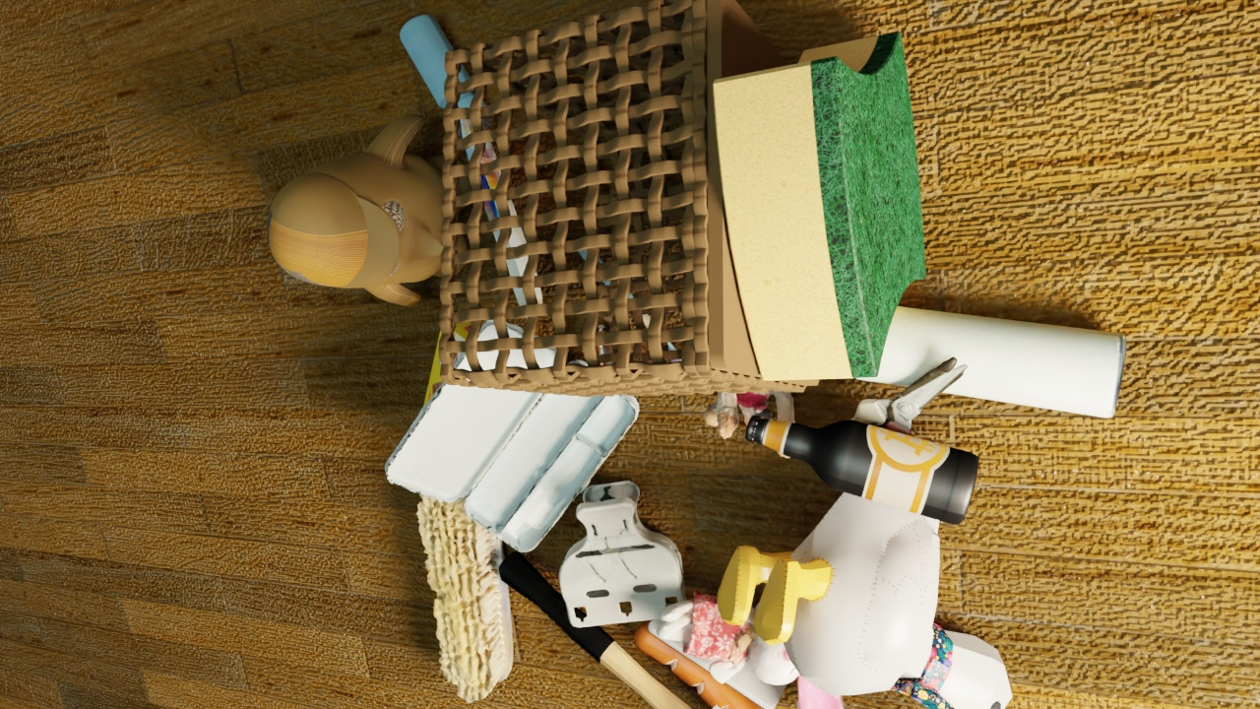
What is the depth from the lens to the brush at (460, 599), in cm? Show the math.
Edges: (454, 502), (485, 697)
True size parallel to the image plane: about 22.6 cm
Apparent size = sqrt((485 - 454)^2 + (697 - 502)^2) = 197 px
Focal length: about 900 px
Depth = focal length * true size / apparent size = 900 * 22.6 / 197 = 103.2 cm
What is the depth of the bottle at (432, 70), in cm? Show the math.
Edges: (412, 17), (462, 107)
True size parallel to the image plane: about 10.1 cm
Apparent size = sqrt((462 - 412)^2 + (107 - 17)^2) = 103 px
Depth = focal length * true size / apparent size = 900 * 10.1 / 103 = 88.3 cm
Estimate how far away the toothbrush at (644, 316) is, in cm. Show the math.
Edges: (582, 248), (680, 361)
True size parallel to the image plane: about 14.3 cm
Apparent size = sqrt((680 - 582)^2 + (361 - 248)^2) = 150 px
Depth = focal length * true size / apparent size = 900 * 14.3 / 150 = 85.8 cm
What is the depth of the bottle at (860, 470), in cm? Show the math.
Edges: (747, 423), (973, 491)
True size parallel to the image plane: about 19.3 cm
Apparent size = sqrt((973 - 747)^2 + (491 - 423)^2) = 236 px
Depth = focal length * true size / apparent size = 900 * 19.3 / 236 = 73.6 cm
